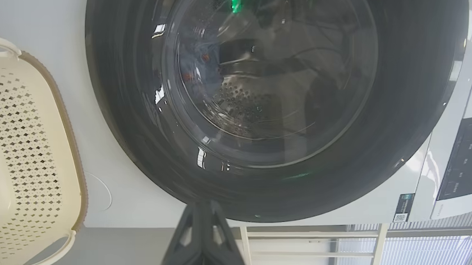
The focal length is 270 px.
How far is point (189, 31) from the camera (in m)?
0.402
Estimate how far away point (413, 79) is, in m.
0.326
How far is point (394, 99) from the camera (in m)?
0.349
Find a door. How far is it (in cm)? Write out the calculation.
Position in the image: (121, 77)
Edges: (95, 93), (446, 93)
Size in the image = 446 − 95 = 351 px
Real size ≈ 46.0 cm
Depth = focal length × real size / size in the image = 270 × 46.0 / 351 = 35.4 cm
